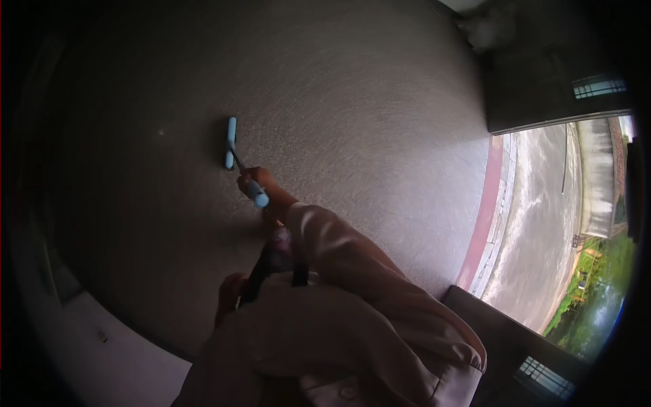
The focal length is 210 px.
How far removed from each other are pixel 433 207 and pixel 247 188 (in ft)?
4.649

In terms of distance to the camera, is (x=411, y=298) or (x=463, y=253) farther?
(x=463, y=253)

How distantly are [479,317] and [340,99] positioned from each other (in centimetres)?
202.0

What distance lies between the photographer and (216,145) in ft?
3.948

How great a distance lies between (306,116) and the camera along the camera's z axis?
128.0 cm

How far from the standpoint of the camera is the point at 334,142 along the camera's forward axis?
130.8 cm

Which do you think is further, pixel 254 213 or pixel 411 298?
pixel 254 213

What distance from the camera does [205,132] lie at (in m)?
1.230

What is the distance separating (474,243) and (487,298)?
1.157m

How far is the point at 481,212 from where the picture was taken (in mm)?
1560

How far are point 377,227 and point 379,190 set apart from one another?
0.821 ft

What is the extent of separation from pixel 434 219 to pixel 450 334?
4.897 feet

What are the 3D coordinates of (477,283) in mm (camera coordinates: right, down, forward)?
(1678, 1006, 1664)

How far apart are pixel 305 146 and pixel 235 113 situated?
0.522 m

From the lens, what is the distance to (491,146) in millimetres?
1559

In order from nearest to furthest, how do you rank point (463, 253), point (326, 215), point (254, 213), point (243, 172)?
point (326, 215) → point (243, 172) → point (254, 213) → point (463, 253)

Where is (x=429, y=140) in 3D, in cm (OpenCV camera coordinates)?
(80.7, -39.1, 141.8)

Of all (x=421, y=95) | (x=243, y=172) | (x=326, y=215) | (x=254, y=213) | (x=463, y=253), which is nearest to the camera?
(x=326, y=215)

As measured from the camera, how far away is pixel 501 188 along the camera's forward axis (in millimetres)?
1629

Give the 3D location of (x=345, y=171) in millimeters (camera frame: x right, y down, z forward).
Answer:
(135, -125, 1317)

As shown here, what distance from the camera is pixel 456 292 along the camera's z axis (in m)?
1.458

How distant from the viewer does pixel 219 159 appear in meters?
1.206

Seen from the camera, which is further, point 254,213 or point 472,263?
point 472,263
